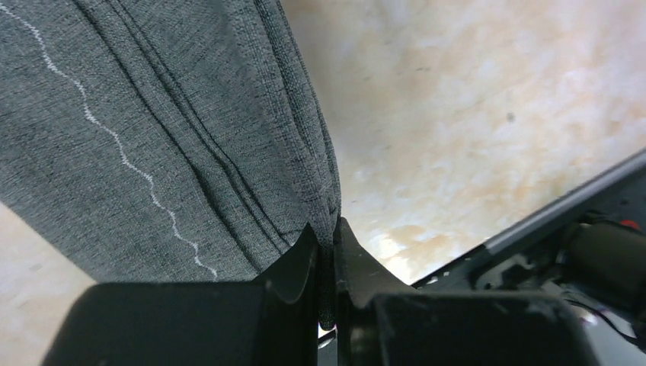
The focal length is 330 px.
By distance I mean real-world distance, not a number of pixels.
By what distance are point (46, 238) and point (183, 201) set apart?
0.065 meters

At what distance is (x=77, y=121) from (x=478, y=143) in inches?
8.96

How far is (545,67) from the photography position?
0.219 metres

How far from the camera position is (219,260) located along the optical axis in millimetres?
184

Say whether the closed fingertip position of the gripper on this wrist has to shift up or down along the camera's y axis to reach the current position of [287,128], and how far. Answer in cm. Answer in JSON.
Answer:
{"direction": "up", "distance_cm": 4.3}

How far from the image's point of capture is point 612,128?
25.9 cm

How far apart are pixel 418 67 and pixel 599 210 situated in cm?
21.0

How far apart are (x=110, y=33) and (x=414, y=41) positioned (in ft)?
0.493

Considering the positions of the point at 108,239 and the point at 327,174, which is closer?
the point at 327,174

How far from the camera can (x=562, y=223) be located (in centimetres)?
26.2

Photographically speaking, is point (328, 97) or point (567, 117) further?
point (567, 117)

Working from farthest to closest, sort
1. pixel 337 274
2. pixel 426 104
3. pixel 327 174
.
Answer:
pixel 426 104
pixel 327 174
pixel 337 274

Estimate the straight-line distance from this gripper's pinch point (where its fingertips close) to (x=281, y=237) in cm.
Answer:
4.8

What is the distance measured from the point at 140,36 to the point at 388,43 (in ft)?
0.404

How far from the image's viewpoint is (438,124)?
208 millimetres

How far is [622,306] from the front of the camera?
222 mm

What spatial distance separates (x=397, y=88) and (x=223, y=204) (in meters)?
0.118

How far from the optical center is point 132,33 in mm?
143

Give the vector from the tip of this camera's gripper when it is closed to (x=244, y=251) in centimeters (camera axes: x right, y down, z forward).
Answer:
(-4.7, 1.9, 3.6)

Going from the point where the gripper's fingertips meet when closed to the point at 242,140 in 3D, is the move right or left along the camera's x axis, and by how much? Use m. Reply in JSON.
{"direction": "left", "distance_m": 0.043}

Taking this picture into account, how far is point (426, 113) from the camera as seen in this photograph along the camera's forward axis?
20.2 centimetres

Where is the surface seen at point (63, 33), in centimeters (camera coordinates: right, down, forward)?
(-11.1, -6.3, 13.7)

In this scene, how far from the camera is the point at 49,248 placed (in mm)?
160

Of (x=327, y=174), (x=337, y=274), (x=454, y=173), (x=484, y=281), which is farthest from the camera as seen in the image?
(x=484, y=281)

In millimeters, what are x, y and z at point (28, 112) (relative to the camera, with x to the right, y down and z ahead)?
(-130, -31, 141)

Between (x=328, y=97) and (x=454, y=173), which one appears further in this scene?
(x=454, y=173)

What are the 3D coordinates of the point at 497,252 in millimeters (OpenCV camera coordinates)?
(133, 54, 257)
